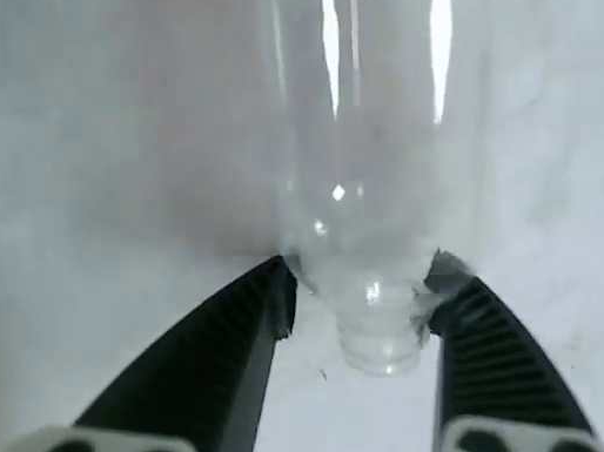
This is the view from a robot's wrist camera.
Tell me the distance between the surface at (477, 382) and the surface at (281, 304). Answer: 5.1 centimetres
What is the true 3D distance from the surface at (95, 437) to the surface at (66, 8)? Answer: 9.6 centimetres
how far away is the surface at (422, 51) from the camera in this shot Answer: 13.5 centimetres
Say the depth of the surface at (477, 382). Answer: 9.3 centimetres
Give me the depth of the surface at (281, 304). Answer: 12.7 centimetres
